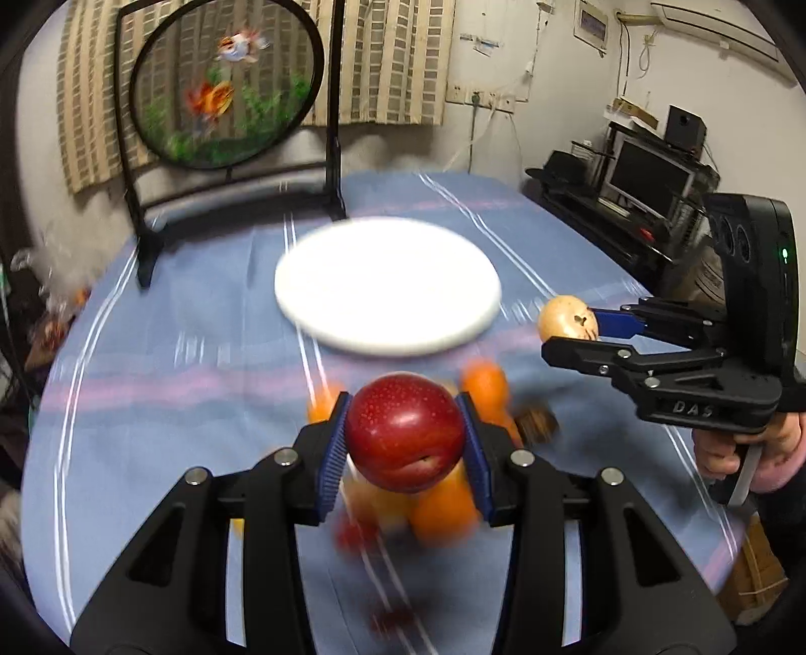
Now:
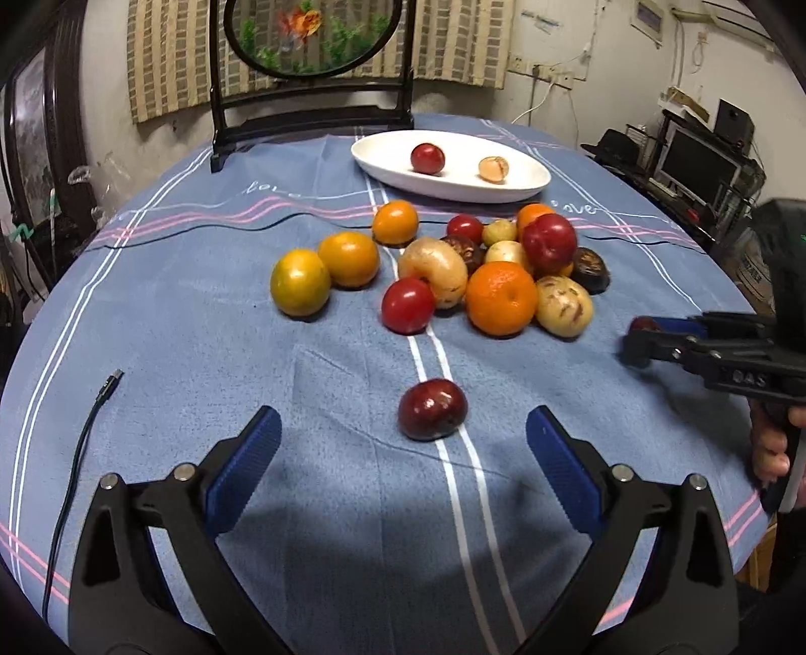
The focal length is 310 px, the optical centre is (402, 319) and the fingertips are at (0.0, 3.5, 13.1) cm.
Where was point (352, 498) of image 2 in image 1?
out of view
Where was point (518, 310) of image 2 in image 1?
[455, 511]
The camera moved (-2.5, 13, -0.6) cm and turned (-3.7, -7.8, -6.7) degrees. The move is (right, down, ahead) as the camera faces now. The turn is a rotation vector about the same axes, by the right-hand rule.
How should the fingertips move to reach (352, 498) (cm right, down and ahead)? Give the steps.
In image 1: out of view, so can't triangulate
Depth by eye ≈ 11.3 cm
Right of the camera ≈ -2.1 cm
Down from the camera ≈ 7.5 cm
From the fingertips = (right, down, depth) - fingertips = (-2.1, 7.5, 11.3) - (0.0, 3.5, 13.1) = (-2.1, 4.0, -1.8) cm
Would the fingertips close on that exact spot? no
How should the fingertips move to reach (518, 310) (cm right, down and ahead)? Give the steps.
In image 1: (455, 511)
Lens distortion: too large to triangulate
Depth by eye ≈ 16.9 cm
Right of the camera ≈ 6.6 cm
Down from the camera ≈ -0.5 cm
From the fingertips = (right, down, depth) - fingertips = (6.6, -0.5, 16.9) - (0.0, 3.5, 13.1) = (6.6, -4.0, 3.8) cm
Would the fingertips close on that exact spot? no
